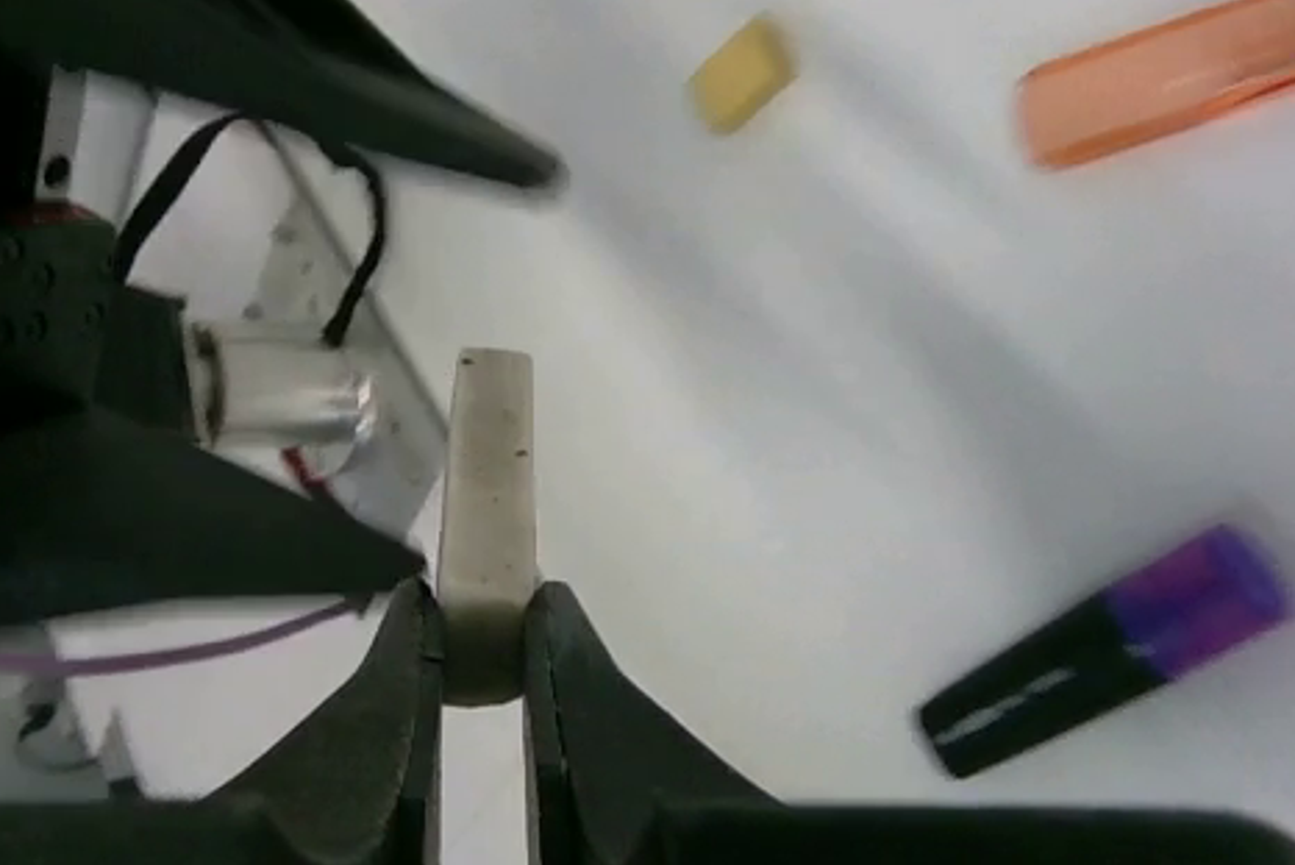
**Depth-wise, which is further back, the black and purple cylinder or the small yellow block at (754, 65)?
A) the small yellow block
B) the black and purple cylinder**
A

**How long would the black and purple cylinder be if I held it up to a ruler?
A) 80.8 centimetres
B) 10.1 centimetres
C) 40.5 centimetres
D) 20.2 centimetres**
B

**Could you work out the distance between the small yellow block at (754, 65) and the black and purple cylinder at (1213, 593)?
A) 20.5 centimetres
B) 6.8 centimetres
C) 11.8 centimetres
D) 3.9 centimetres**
A

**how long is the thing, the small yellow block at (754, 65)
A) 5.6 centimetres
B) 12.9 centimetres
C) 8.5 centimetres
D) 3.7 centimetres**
D

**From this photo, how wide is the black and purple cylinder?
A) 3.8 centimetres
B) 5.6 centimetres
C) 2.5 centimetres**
C

